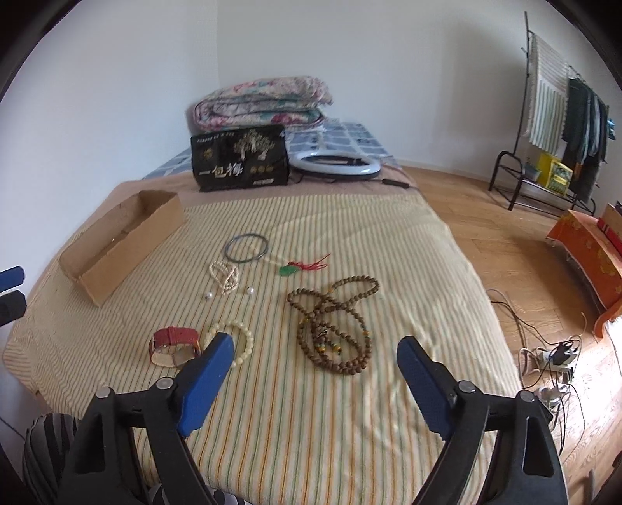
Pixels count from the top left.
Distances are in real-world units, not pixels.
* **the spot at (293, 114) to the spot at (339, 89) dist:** 0.565 metres
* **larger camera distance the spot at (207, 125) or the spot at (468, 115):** the spot at (468, 115)
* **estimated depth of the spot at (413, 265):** 0.333 metres
